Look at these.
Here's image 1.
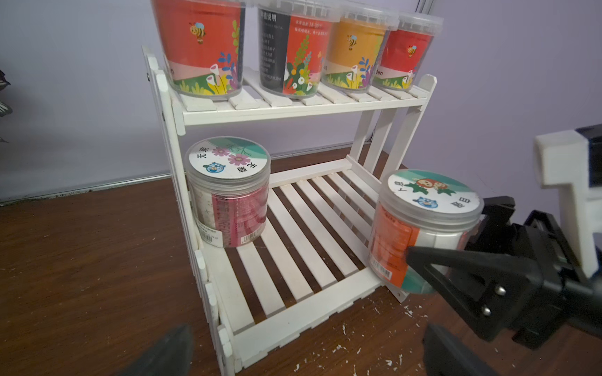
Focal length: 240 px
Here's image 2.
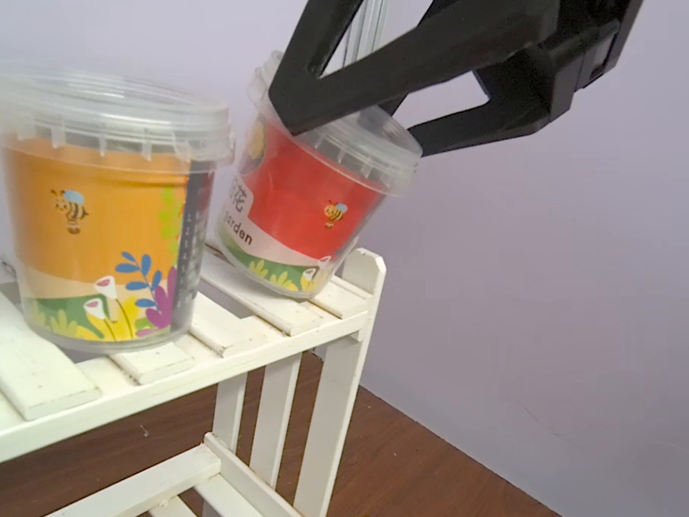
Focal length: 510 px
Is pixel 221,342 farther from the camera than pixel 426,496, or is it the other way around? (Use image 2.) Pixel 426,496
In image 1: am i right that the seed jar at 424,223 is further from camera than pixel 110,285 Nope
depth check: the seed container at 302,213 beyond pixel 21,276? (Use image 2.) Yep
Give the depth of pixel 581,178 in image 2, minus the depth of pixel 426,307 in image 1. 0.173 meters
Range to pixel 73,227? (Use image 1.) 0.402 meters
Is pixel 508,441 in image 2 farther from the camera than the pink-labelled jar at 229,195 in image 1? Yep
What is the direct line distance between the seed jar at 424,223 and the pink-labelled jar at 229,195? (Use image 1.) 0.171 meters
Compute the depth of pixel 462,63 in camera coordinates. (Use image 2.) 0.145 meters
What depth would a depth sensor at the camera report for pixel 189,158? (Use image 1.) 0.221 meters
